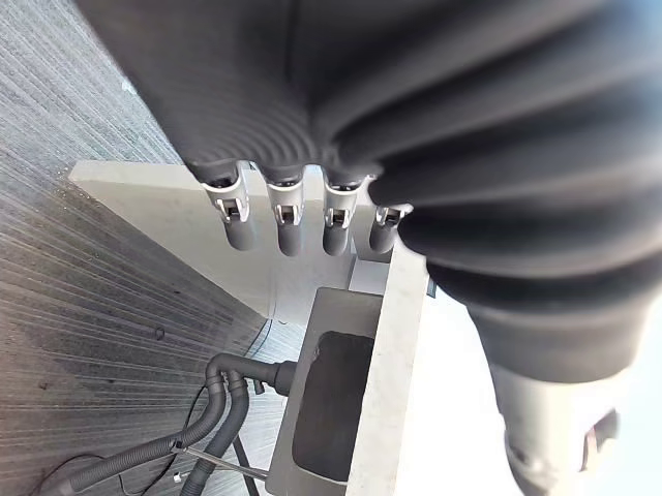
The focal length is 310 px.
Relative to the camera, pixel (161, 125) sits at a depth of 8cm.
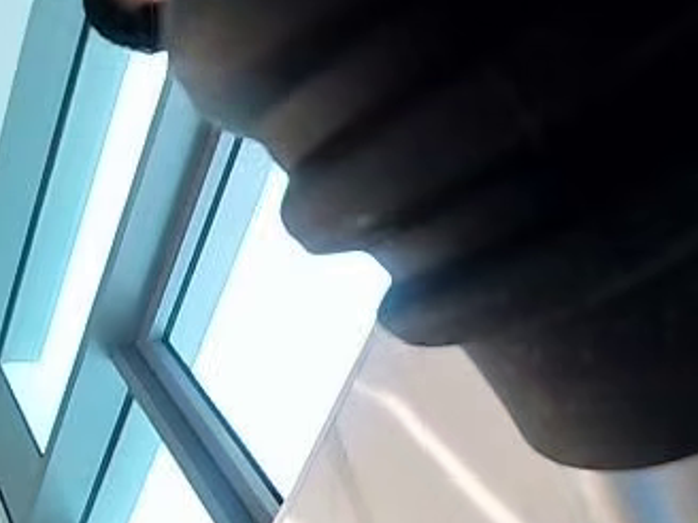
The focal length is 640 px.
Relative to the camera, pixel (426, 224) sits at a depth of 5cm.
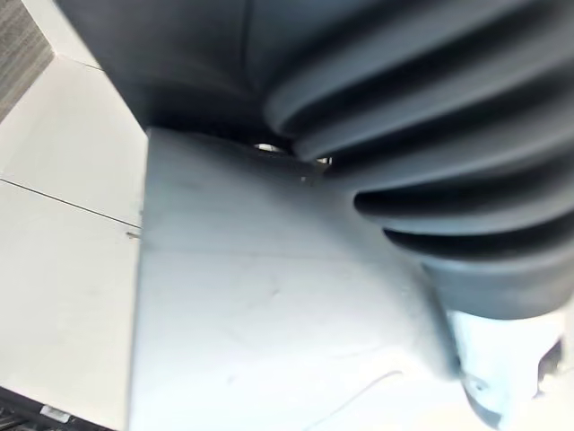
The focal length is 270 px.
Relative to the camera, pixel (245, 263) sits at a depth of 7cm.
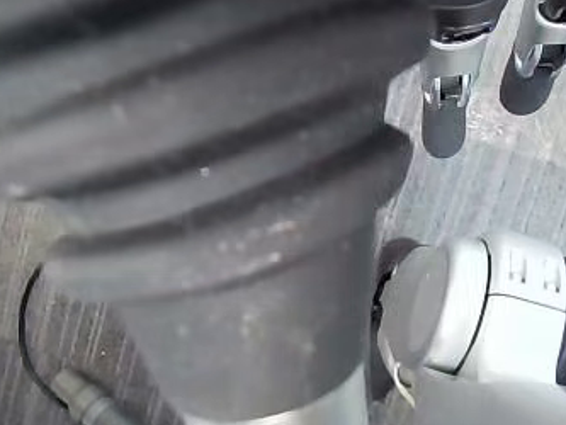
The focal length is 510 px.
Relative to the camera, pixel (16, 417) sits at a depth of 62cm.
